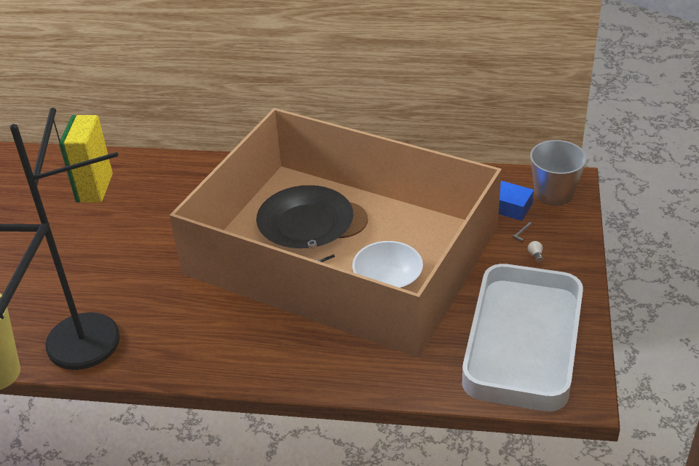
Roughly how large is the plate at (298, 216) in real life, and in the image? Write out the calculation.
Real size ≈ 15.4 cm
Edge pixels: (256, 216), (352, 216)
Apparent size = 352 − 256 = 96 px
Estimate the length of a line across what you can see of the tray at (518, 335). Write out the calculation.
Real size ≈ 14.6 cm
Edge pixels: (471, 329), (575, 344)
Apparent size = √((575 − 471)² + (344 − 329)²) = 105 px
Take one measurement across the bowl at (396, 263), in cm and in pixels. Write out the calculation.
Real size ≈ 9.9 cm
Edge pixels: (359, 251), (420, 272)
Apparent size = √((420 − 359)² + (272 − 251)²) = 65 px
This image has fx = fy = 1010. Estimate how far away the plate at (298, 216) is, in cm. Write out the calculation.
Distance from the camera = focal length × real size ÷ apparent size = 1010 × 15.4 ÷ 96 = 162.0 cm
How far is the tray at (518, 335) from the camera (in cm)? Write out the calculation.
Distance from the camera = focal length × real size ÷ apparent size = 1010 × 14.6 ÷ 105 = 140.4 cm
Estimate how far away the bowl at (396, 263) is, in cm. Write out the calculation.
Distance from the camera = focal length × real size ÷ apparent size = 1010 × 9.9 ÷ 65 = 153.8 cm
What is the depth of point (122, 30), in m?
2.05
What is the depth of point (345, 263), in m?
1.55
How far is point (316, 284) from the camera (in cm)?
141.1
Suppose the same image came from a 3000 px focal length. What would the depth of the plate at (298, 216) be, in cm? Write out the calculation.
Distance from the camera = focal length × real size ÷ apparent size = 3000 × 15.4 ÷ 96 = 481.2 cm
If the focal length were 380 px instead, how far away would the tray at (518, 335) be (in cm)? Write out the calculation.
Distance from the camera = focal length × real size ÷ apparent size = 380 × 14.6 ÷ 105 = 52.8 cm
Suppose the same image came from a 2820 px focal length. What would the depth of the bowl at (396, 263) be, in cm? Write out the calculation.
Distance from the camera = focal length × real size ÷ apparent size = 2820 × 9.9 ÷ 65 = 429.5 cm
